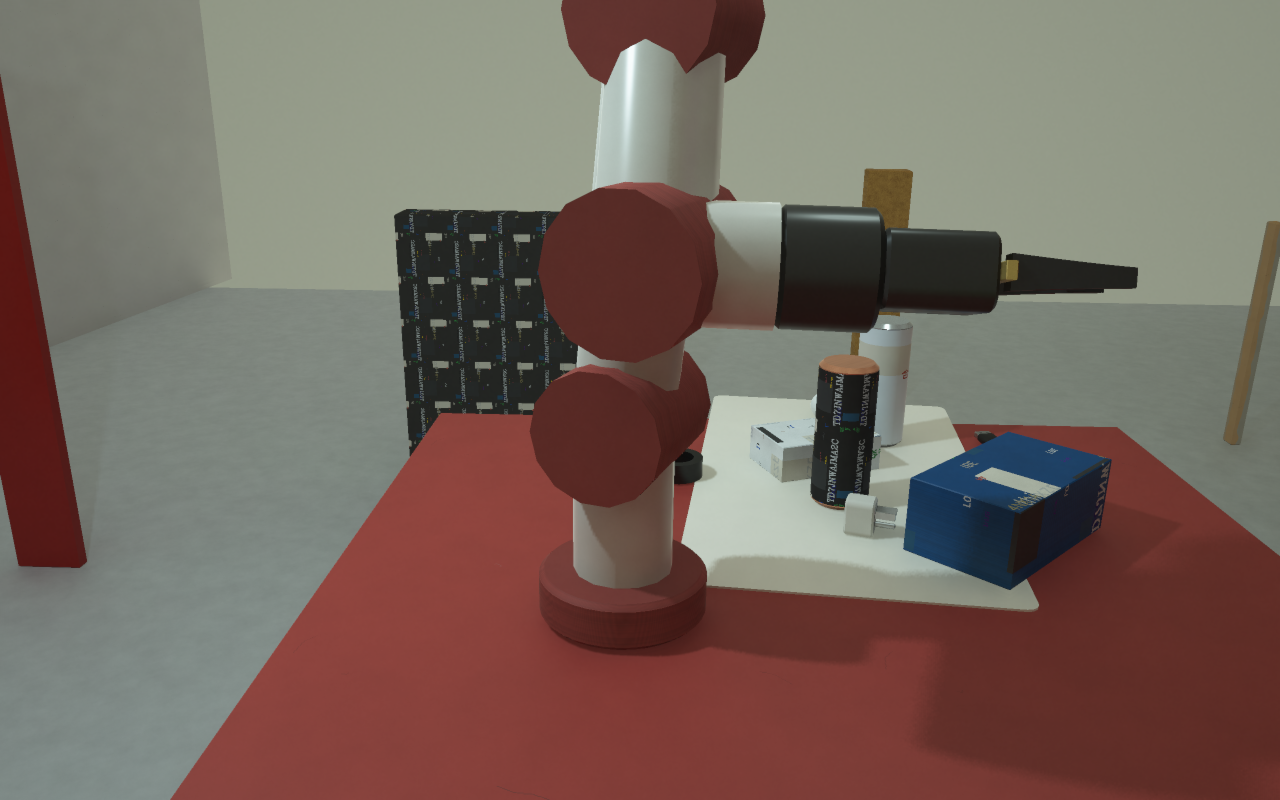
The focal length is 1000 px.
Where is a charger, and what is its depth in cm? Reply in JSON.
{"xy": [866, 515], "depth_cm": 84.1}
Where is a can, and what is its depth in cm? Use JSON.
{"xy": [843, 429], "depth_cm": 87.6}
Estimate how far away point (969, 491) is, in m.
0.78
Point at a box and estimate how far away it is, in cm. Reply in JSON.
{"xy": [1006, 507], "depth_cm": 75.3}
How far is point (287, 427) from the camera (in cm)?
335.9
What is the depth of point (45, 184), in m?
4.23
